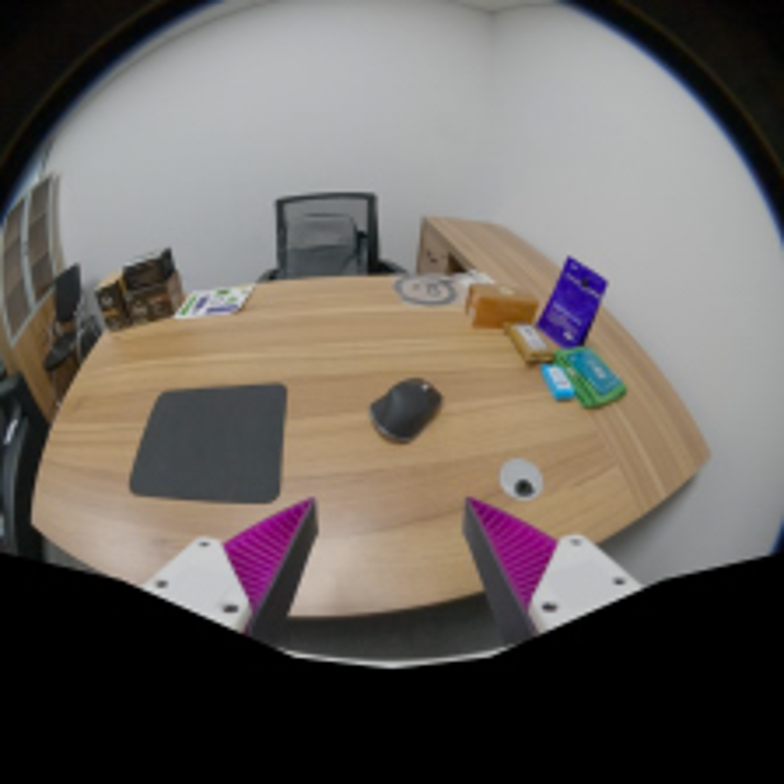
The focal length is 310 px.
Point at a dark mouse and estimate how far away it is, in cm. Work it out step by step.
Pixel: (400, 414)
Opposite edges: (389, 392), (421, 424)
Apparent span = √((421 − 389)² + (424 − 392)²) = 45 px
Physical span ≈ 6.2 cm
Distance from the camera = focal length × physical span ÷ apparent span = 310 × 6.2 ÷ 45 = 42.7 cm
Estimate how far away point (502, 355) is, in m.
0.584
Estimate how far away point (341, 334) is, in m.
0.590
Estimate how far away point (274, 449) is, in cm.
39.1
